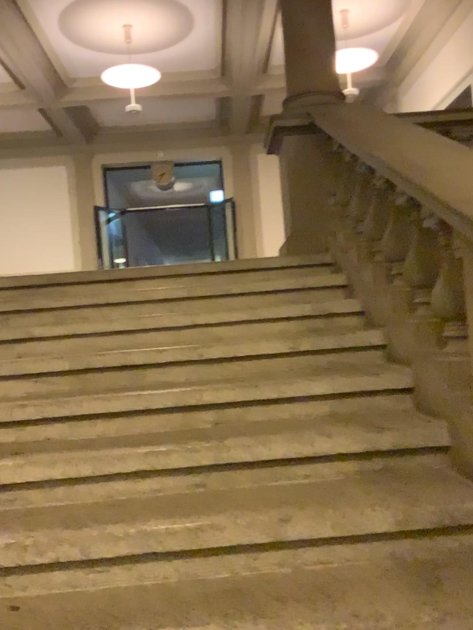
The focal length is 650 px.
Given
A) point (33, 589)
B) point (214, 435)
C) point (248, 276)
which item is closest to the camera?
point (33, 589)

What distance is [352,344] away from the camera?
2.82 metres

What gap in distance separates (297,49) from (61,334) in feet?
8.35

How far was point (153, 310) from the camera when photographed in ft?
10.6

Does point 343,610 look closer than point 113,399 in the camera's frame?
Yes

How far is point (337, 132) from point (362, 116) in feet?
0.48

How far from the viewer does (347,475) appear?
202 cm

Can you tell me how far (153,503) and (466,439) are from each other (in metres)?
0.97

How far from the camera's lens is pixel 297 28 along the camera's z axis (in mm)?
4291

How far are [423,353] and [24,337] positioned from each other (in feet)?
5.95

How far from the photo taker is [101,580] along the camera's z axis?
172cm

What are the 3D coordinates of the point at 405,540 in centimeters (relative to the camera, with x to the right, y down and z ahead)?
(46, 62, 177)

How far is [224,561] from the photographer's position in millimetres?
1745

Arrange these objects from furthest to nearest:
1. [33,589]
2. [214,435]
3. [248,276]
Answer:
[248,276], [214,435], [33,589]

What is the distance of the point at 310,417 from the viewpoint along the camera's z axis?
2.32 meters

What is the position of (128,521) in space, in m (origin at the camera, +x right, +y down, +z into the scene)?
(-0.30, 0.58, 1.81)

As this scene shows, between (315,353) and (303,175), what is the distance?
1691mm

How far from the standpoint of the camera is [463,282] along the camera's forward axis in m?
2.07

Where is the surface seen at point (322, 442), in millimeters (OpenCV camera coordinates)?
(285, 423, 2163)

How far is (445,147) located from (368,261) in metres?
0.79

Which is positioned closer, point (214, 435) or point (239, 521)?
point (239, 521)

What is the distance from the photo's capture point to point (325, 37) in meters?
4.41
